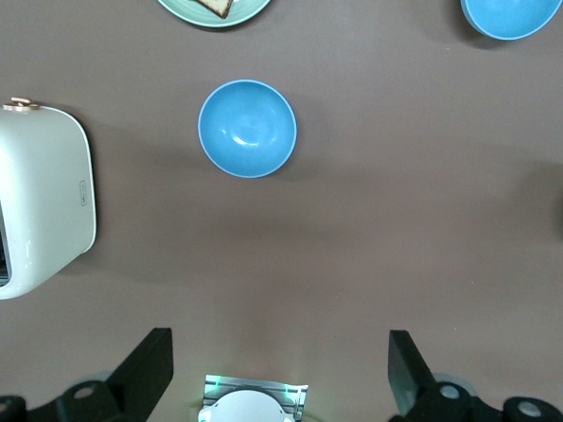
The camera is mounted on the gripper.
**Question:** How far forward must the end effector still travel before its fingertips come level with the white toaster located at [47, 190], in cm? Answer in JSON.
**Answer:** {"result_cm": 29.7}

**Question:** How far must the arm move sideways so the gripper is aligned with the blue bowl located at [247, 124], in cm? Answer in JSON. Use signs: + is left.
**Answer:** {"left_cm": 7.7}

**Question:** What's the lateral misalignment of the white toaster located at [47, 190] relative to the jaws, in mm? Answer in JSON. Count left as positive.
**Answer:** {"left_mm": 315}

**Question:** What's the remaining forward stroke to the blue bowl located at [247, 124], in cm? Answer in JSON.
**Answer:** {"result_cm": 39.4}

